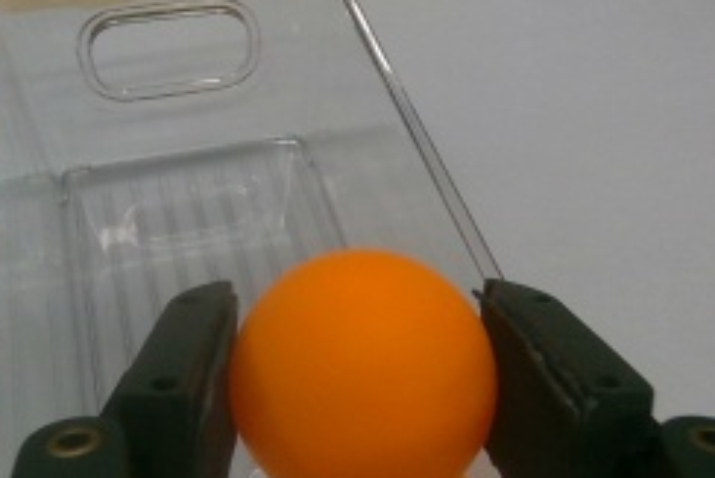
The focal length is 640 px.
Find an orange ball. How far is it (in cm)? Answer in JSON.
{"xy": [361, 359], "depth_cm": 7.6}
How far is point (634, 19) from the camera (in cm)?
30.1
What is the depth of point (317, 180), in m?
0.236
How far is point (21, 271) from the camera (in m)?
0.209
